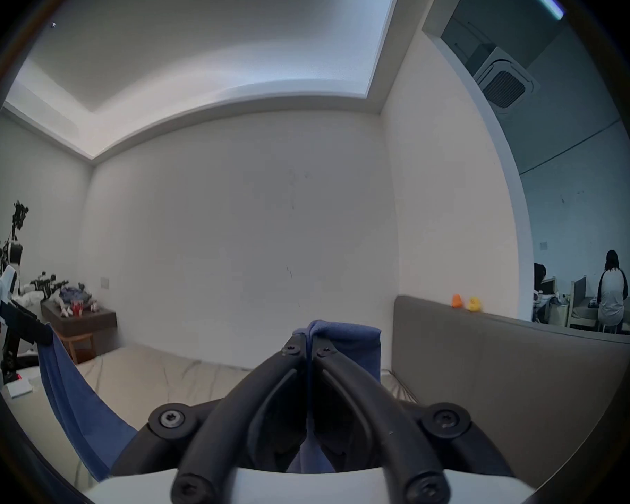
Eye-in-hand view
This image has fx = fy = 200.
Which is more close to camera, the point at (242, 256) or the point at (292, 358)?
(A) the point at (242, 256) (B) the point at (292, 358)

B

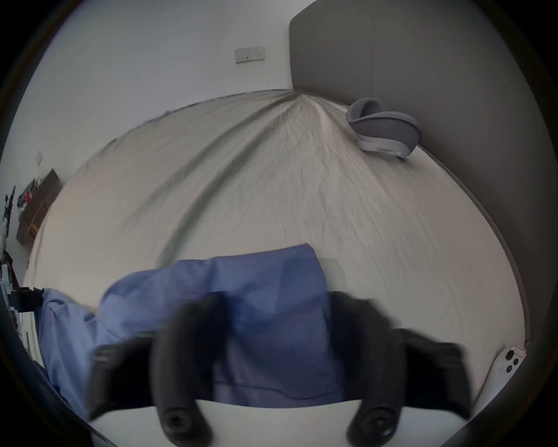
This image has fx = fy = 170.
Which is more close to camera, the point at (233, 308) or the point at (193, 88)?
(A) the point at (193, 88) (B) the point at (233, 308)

B

